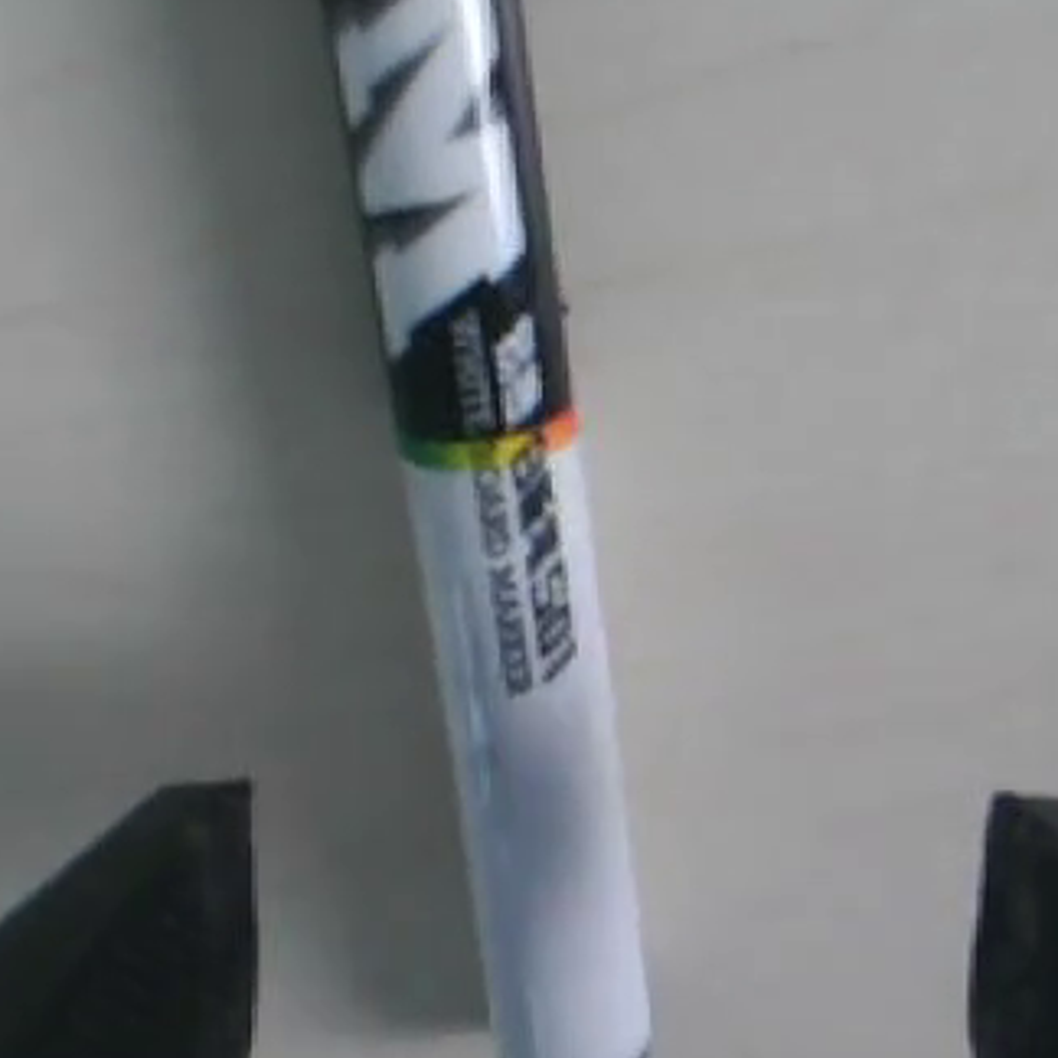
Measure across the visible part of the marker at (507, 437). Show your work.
True size ≈ 1.4 cm
Opposite edges: (404, 451), (575, 428)
Size in the image = sqrt((575 - 404)^2 + (451 - 428)^2) = 173 px
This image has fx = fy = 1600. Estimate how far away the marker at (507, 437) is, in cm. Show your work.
Distance from the camera = focal length * true size / size in the image = 1600 * 1.4 / 173 = 12.9 cm
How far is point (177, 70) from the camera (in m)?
0.13
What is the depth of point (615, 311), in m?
0.14
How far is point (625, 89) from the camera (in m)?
0.13
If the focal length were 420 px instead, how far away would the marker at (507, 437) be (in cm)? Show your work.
Distance from the camera = focal length * true size / size in the image = 420 * 1.4 / 173 = 3.4 cm
